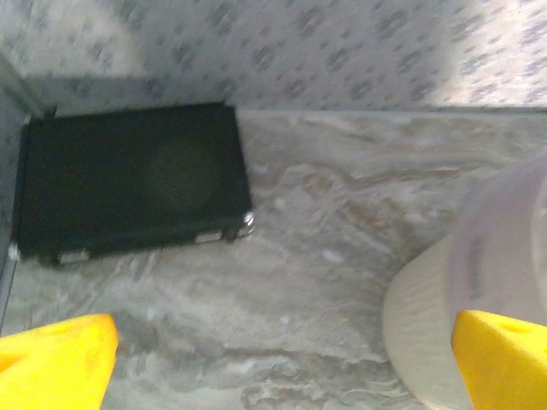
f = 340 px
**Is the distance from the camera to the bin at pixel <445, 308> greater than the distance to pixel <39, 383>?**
yes

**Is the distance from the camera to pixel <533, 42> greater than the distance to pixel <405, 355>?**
yes

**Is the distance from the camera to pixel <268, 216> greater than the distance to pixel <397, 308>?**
yes

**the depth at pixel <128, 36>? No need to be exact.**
I'd say 451 millimetres.

